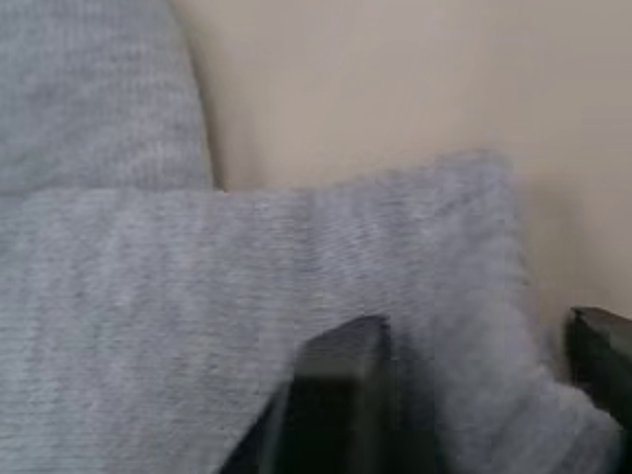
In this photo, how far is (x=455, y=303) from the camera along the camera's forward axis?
0.090 metres

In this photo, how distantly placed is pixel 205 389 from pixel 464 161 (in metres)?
0.039

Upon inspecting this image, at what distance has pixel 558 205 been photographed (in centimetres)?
10.7

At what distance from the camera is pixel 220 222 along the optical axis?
0.108m

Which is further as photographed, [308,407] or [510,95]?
[510,95]

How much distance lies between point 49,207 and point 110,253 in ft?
0.039

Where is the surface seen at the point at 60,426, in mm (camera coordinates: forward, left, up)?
(102, 28, -21)

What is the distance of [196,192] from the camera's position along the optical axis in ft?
0.366

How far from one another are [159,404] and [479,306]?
0.124 feet

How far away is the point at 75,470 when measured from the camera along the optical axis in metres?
0.099

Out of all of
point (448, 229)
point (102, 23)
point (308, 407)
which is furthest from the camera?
point (102, 23)

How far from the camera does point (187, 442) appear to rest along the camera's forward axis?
9.6 centimetres

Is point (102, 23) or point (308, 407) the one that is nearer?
point (308, 407)

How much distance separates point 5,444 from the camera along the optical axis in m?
0.103

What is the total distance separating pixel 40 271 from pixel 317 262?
3.5 cm

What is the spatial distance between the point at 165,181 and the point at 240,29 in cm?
4.0

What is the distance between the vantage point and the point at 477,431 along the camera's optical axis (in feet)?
0.257

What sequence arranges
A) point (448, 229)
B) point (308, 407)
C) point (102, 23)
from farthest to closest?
1. point (102, 23)
2. point (448, 229)
3. point (308, 407)

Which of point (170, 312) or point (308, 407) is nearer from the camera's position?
point (308, 407)

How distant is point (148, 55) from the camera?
13.1 cm

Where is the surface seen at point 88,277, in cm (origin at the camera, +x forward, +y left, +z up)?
(10.9, 2.7, -0.5)

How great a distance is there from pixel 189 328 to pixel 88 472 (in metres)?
0.019

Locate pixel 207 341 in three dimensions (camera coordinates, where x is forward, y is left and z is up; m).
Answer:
(0.102, 0.012, -0.012)
